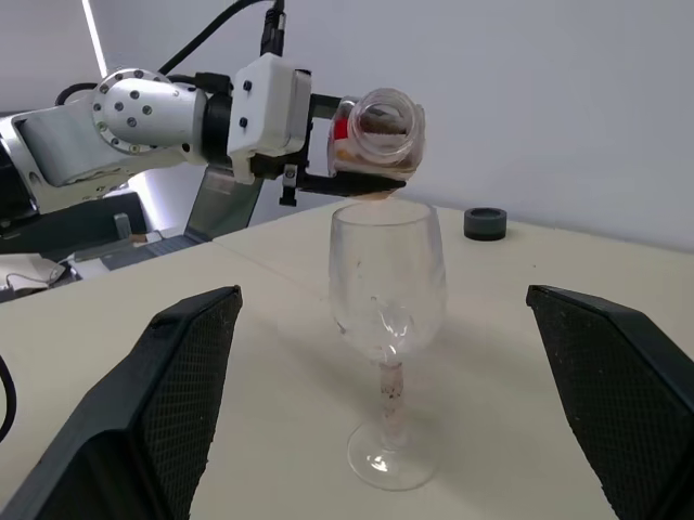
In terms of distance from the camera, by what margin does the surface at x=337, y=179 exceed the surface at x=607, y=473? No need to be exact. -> 18 cm behind.
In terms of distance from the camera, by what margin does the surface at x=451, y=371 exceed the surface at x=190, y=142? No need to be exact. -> 9 cm behind.
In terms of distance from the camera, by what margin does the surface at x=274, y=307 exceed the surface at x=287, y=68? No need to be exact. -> 28 cm behind.
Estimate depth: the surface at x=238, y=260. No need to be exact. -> About 67 cm from the camera.
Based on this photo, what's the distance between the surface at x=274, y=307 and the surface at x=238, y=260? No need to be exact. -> approx 19 cm
